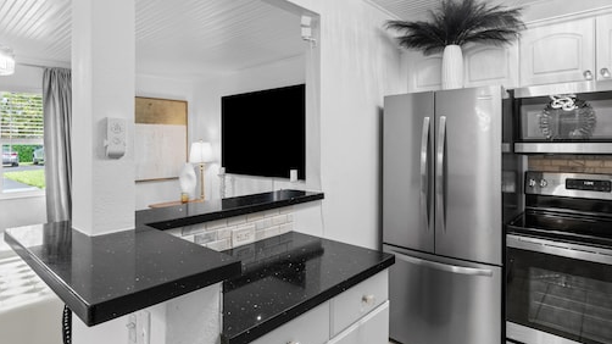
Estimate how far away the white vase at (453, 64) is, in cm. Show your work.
Endpoints: (453, 44), (453, 89)
True size: about 31.6 cm
Size in pixels = 89 - 44 = 45 px
Focal length: about 350 px
Depth = focal length * true size / size in pixels = 350 * 31.6 / 45 = 245.8 cm
